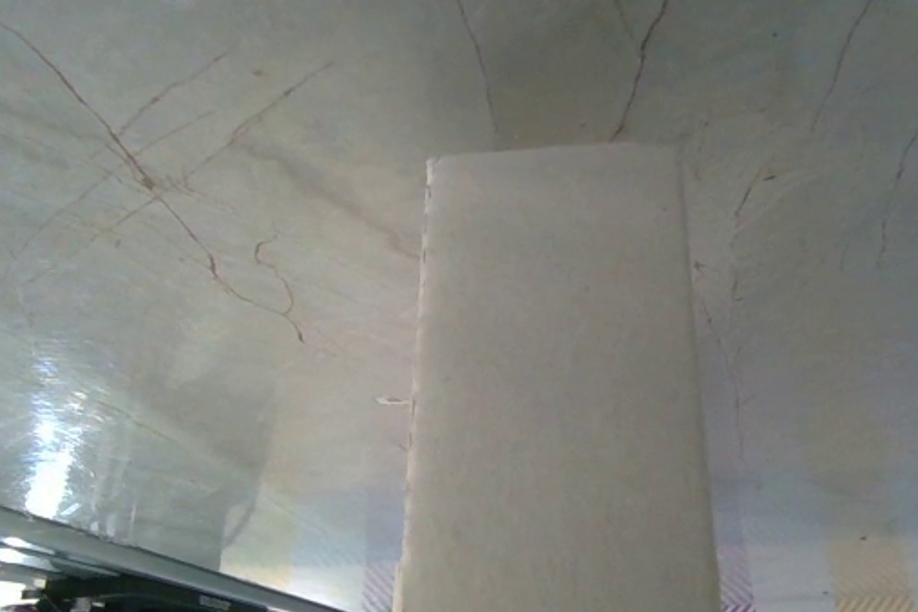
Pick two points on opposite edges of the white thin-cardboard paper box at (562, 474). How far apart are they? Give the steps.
Actual size ≈ 3.0 cm
Edges: (410, 474), (707, 474)
Size in pixels = 707 − 410 = 297 px
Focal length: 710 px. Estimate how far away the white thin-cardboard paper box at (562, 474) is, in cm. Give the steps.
Depth = focal length × actual size / size in pixels = 710 × 3.0 / 297 = 7.2 cm
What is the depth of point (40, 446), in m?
0.200
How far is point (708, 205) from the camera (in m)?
0.112
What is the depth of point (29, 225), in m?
0.109
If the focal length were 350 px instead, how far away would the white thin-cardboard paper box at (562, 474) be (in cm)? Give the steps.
Depth = focal length × actual size / size in pixels = 350 × 3.0 / 297 = 3.5 cm
